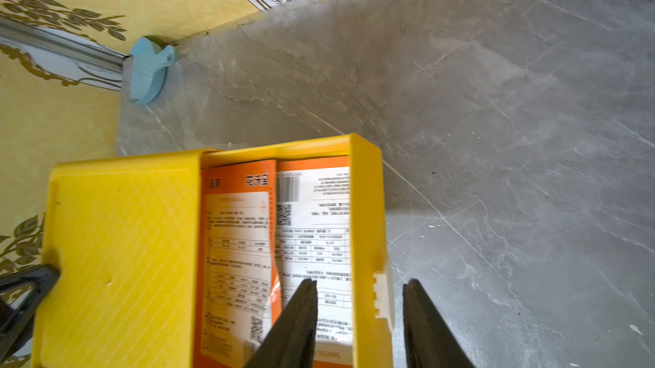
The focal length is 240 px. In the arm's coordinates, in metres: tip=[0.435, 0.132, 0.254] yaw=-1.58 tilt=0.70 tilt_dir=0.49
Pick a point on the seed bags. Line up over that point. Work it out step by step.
Seed bags: pixel (316, 221)
Where the gripper would land: (423, 220)
Gap right in the image ~ -0.066 m
Gap up in the image ~ 0.012 m
Image right, in the arm's axes = (cos(yaw), sin(yaw)) = (cos(-1.58), sin(-1.58)) = (-0.009, -1.000)
Image up, in the arm's axes = (-sin(yaw), cos(yaw)) = (1.000, -0.009)
Move = gap right * image right + gap up * image up = -0.066 * (-0.009, -1.000) + 0.012 * (1.000, -0.009) = (0.013, 0.066) m
New position = tip + move = (0.435, 0.132) + (0.013, 0.066) = (0.448, 0.198) m
Distance to move = sqrt(0.013**2 + 0.066**2) = 0.067 m
Lined up before the move (within 0.02 m)? 0.067 >= 0.02, so no
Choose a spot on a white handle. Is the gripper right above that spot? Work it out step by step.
White handle: pixel (384, 292)
Where the gripper would land: (423, 220)
Gap right in the image ~ -0.003 m
Gap up in the image ~ -0.019 m
Image right, in the arm's axes = (cos(yaw), sin(yaw)) = (cos(-1.58), sin(-1.58)) = (-0.009, -1.000)
Image up, in the arm's axes = (-sin(yaw), cos(yaw)) = (1.000, -0.009)
Move = gap right * image right + gap up * image up = -0.003 * (-0.009, -1.000) + (-0.019) * (1.000, -0.009) = (-0.019, 0.003) m
New position = tip + move = (0.435, 0.132) + (-0.019, 0.003) = (0.416, 0.135) m
Distance to move = sqrt((-0.019)**2 + 0.003**2) = 0.019 m
Lined up (within 0.02 m)? 0.019 < 0.02, so yes
